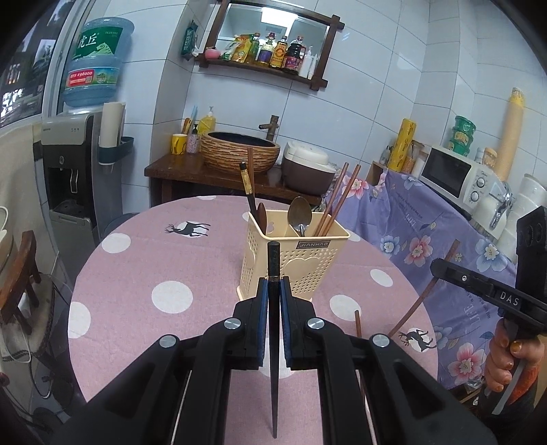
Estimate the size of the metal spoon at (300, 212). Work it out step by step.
Physical span ≈ 4.8 cm
Edge pixels: (293, 229), (306, 200)
Apparent span = √((306 − 293)² + (229 − 200)²) = 32 px
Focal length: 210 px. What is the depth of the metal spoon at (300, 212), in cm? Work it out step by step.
Distance = focal length × physical span / apparent span = 210 × 4.8 / 32 = 31.5 cm
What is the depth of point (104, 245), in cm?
33.3
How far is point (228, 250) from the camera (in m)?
0.442
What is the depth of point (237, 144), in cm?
77.6
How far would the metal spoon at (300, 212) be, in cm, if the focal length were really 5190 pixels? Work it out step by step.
Distance = focal length × physical span / apparent span = 5190 × 4.8 / 32 = 778.5 cm
